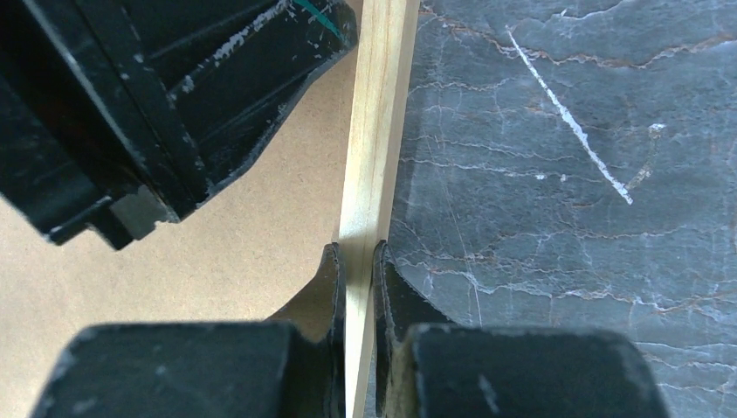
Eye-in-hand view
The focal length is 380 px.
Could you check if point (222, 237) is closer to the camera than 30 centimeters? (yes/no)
Yes

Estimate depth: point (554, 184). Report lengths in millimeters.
It's 127 millimeters away.

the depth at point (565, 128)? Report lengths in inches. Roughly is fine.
Somewhere near 5 inches.

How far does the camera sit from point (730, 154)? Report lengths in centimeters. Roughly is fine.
Depth: 11 centimeters.

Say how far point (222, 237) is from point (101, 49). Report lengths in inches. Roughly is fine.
They're about 5 inches apart.

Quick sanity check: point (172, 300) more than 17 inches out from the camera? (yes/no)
No

